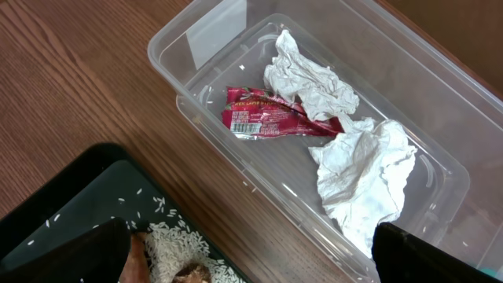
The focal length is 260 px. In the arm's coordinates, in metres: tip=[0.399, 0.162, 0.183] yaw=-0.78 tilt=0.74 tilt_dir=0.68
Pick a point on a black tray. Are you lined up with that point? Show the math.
Black tray: pixel (71, 196)
Where the gripper would land if lowered vertically: (232, 222)
Error right in the image ≈ -0.168 m
Error up in the image ≈ 0.024 m
Image right, in the arm's axes = (cos(yaw), sin(yaw)) = (cos(-0.78), sin(-0.78)) = (0.711, -0.703)
Image up, in the arm's axes = (-sin(yaw), cos(yaw)) = (0.703, 0.711)
Move = error right × image right + error up × image up = -0.168 × (0.711, -0.703) + 0.024 × (0.703, 0.711) = (-0.103, 0.135) m
Target = tip + move = (0.399, 0.162) + (-0.103, 0.135) = (0.296, 0.297) m
Distance to move = √((-0.103)² + 0.135²) = 0.170 m
Lined up (within 0.02 m)? 0.170 ≥ 0.02, so no
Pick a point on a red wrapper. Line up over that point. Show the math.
Red wrapper: pixel (274, 122)
Where the gripper would land if lowered vertically: (232, 222)
Error right in the image ≈ 0.042 m
Error up in the image ≈ 0.106 m
Image right, in the arm's axes = (cos(yaw), sin(yaw)) = (cos(-0.78), sin(-0.78)) = (0.711, -0.703)
Image up, in the arm's axes = (-sin(yaw), cos(yaw)) = (0.703, 0.711)
Move = error right × image right + error up × image up = 0.042 × (0.711, -0.703) + 0.106 × (0.703, 0.711) = (0.104, 0.046) m
Target = tip + move = (0.399, 0.162) + (0.104, 0.046) = (0.503, 0.208) m
Distance to move = √(0.104² + 0.046²) = 0.114 m
Already lined up (within 0.02 m)? 0.114 ≥ 0.02, so no
